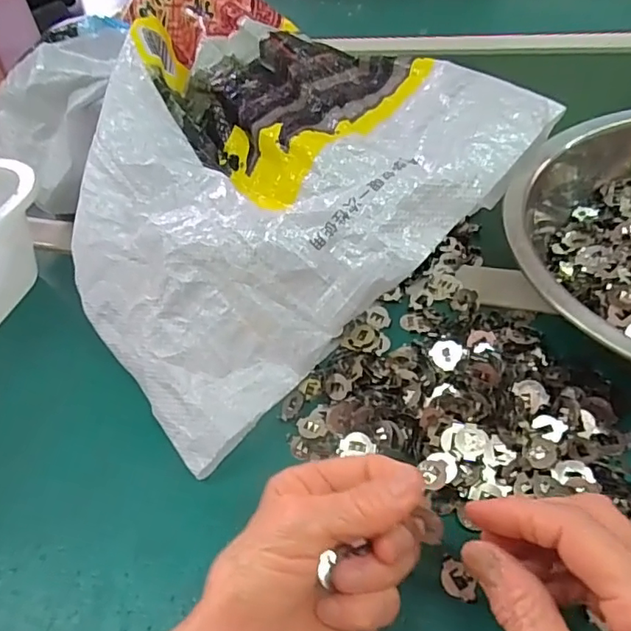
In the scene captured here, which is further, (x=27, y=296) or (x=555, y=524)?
(x=27, y=296)

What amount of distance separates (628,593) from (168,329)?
0.261 meters

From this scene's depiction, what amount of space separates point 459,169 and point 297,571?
0.231 meters

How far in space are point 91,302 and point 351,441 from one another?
0.208 m

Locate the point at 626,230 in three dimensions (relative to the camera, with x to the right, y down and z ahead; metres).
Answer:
(0.198, -0.055, 0.355)

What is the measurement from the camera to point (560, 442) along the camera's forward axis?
1.015ft

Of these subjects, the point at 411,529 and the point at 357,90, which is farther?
the point at 357,90

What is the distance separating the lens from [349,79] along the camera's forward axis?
417mm

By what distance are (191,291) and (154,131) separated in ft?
0.432

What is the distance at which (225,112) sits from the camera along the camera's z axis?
1.280 ft

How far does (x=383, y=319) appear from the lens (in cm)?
39.4

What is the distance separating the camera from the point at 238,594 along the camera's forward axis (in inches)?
8.27

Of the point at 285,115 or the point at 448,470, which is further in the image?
the point at 285,115

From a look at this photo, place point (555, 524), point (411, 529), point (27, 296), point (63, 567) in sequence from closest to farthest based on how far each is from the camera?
point (555, 524) → point (411, 529) → point (63, 567) → point (27, 296)

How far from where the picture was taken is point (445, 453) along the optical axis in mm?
306

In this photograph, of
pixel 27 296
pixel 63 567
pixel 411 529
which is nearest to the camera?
pixel 411 529

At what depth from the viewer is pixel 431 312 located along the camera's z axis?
15.71 inches

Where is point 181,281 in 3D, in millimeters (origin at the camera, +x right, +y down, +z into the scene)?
(-83, -21, 333)

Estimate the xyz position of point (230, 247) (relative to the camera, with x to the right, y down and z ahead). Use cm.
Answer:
(-5.1, -4.1, 32.3)

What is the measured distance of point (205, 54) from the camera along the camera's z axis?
410 mm

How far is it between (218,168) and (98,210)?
89 millimetres

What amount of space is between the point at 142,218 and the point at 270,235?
0.098 meters

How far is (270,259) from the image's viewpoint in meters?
0.317
